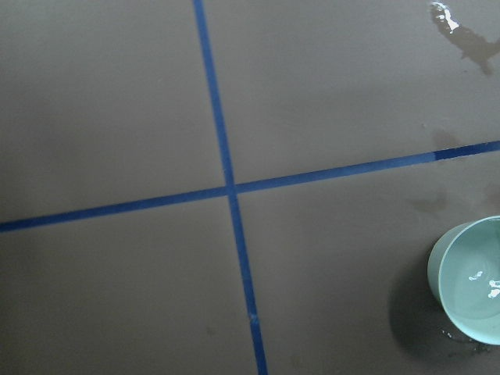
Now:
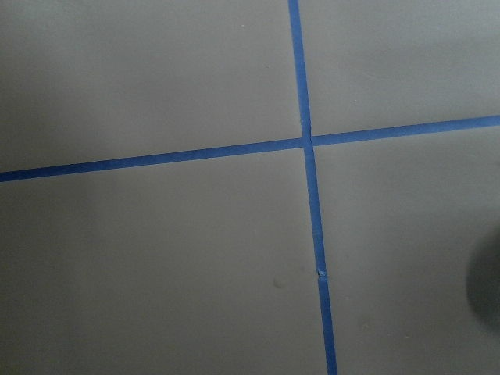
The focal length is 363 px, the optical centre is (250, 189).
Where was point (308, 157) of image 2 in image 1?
[232, 204]
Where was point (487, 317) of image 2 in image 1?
[411, 346]
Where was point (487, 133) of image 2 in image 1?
[396, 174]
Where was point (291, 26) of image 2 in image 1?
[207, 80]
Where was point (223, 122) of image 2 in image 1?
[146, 174]
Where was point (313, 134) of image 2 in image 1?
[236, 182]
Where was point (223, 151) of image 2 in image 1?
[148, 203]
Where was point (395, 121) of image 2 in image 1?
[312, 166]
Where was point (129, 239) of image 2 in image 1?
[57, 297]
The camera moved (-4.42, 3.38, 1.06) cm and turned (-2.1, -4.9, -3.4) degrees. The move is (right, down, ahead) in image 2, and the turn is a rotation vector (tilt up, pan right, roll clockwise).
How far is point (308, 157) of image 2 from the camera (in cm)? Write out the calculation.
Same point in image 1: (232, 204)
Lens distortion: small
Corrected for the turn = (232, 204) rotated by (2.1, 4.9, 3.4) degrees = (263, 191)
Disparity in x = 263 - 308 = -45 px
Pixels from centre = 263 - 250 = 13 px
Depth = (focal length * move right - pixels from centre * move ahead) / disparity = (363 * (-4.42) - 13 * 1.06) / (-45) = (-1604.46 - 13.78) / (-45) = -1618.24 / (-45) = 36.0 cm
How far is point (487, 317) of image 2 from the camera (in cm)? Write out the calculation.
Same point in image 1: (411, 346)
Lens distortion: small
Corrected for the turn = (411, 346) rotated by (2.1, 4.9, 3.4) degrees = (437, 347)
Disparity in x = 437 - 487 = -50 px
Pixels from centre = 437 - 250 = 187 px
Depth = (focal length * move right - pixels from centre * move ahead) / disparity = (363 * (-4.42) - 187 * 1.06) / (-50) = (-1604.46 - 198.22) / (-50) = -1802.68 / (-50) = 36.1 cm
